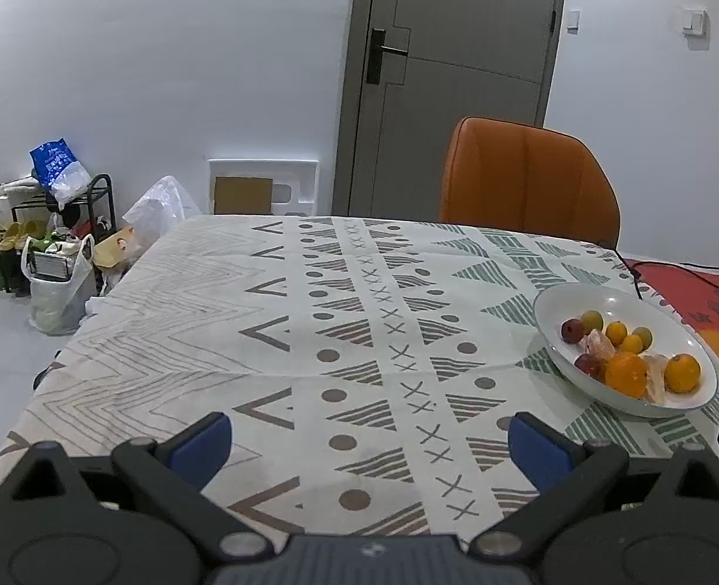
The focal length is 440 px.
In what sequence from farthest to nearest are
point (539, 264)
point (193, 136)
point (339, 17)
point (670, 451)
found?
point (193, 136)
point (339, 17)
point (539, 264)
point (670, 451)

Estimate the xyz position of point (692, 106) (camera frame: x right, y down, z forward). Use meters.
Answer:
(0.923, -0.536, 0.874)

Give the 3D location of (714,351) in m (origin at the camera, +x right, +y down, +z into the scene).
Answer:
(0.465, 0.071, 0.429)

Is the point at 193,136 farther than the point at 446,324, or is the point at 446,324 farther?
the point at 193,136

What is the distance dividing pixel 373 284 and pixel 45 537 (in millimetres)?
425

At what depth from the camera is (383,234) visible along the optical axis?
0.596 meters

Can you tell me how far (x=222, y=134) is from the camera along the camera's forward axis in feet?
5.411

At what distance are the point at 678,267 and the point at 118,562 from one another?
0.905 meters

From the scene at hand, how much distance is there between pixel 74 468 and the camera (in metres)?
0.072

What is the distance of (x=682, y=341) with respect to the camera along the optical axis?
1.228 ft

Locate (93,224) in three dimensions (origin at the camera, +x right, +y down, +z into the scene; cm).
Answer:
(-110.4, -29.3, 155.6)

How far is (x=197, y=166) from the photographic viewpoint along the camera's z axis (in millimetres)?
1694

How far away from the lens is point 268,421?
0.285m

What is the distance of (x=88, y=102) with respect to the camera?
1483mm

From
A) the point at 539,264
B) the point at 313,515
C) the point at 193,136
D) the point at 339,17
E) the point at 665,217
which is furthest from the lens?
the point at 193,136

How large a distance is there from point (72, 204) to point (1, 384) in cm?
80.3

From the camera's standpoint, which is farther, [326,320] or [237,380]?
[326,320]

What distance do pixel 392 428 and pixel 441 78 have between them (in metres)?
1.666

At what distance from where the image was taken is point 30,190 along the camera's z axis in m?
1.459

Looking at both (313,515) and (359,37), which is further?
(359,37)

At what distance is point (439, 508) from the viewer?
0.235m

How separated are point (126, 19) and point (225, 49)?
47.4 centimetres

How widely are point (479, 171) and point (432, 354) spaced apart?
1.908 feet
